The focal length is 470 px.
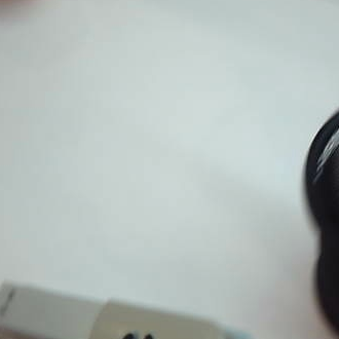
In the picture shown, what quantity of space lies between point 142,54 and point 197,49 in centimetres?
5.0

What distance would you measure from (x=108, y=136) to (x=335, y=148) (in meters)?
0.205

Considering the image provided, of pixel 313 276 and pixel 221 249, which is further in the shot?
pixel 221 249

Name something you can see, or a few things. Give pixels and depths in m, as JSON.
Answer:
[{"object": "stapler", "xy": [55, 320], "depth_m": 0.237}]

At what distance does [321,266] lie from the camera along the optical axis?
0.242 m

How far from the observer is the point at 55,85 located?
1.350ft

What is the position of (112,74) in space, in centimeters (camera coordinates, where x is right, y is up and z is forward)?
(-4.8, 8.1, 39.8)

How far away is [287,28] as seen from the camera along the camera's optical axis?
0.367 metres

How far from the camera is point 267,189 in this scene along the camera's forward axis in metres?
0.293

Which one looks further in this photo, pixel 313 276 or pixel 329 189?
pixel 313 276

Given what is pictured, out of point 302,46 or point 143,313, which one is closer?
point 143,313

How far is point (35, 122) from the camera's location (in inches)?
15.38

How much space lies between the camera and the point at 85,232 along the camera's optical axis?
314 millimetres

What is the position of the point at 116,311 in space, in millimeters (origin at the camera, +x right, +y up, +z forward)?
(-25, -67, 221)

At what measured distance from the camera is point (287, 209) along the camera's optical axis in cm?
28.1

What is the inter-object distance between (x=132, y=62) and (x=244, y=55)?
0.097 metres

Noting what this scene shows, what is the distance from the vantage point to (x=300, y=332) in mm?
241

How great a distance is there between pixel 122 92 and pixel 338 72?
0.167m
